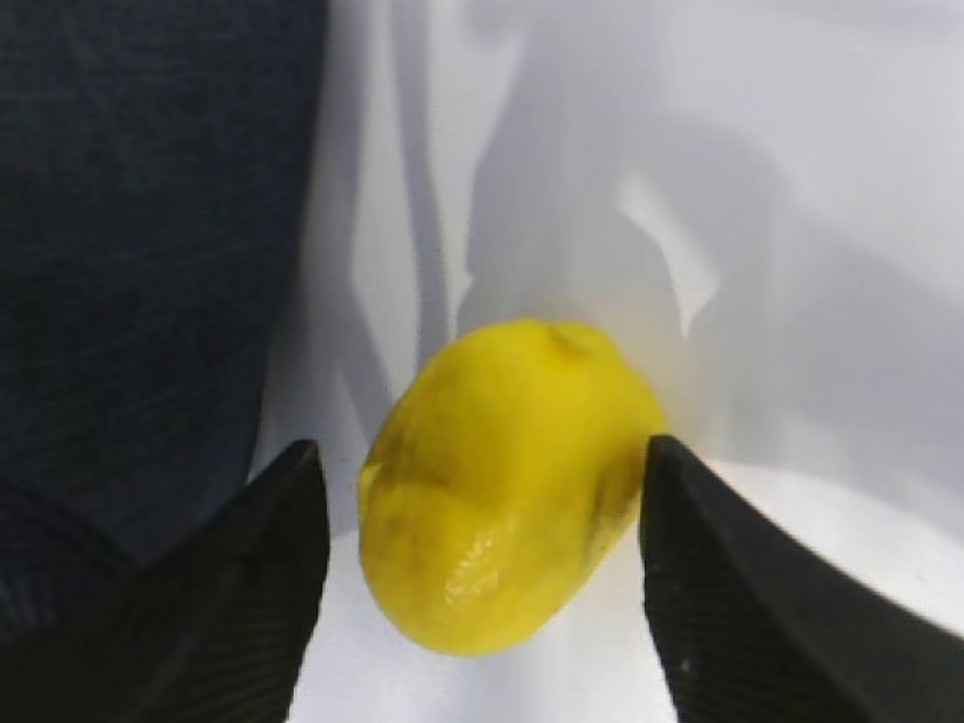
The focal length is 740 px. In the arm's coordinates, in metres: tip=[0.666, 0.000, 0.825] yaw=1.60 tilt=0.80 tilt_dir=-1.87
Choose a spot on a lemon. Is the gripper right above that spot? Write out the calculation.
Lemon: at (506, 482)
Where the gripper would land: (479, 488)
Offset right in the picture ≈ 0.004 m
Offset up in the picture ≈ 0.001 m
Picture right, in the arm's axes = (cos(yaw), sin(yaw)) = (cos(1.60), sin(1.60)) = (-0.029, 1.000)
Picture up, in the arm's axes = (-sin(yaw), cos(yaw)) = (-1.000, -0.029)
Move = offset right × picture right + offset up × picture up = 0.004 × (-0.029, 1.000) + 0.001 × (-1.000, -0.029) = (-0.001, 0.004) m
New position = tip + move = (0.666, 0.000) + (-0.001, 0.004) = (0.665, 0.004) m
Distance to move = √((-0.001)² + 0.004²) = 0.004 m
Lined up (within 0.02 m)? 0.004 < 0.02, so yes
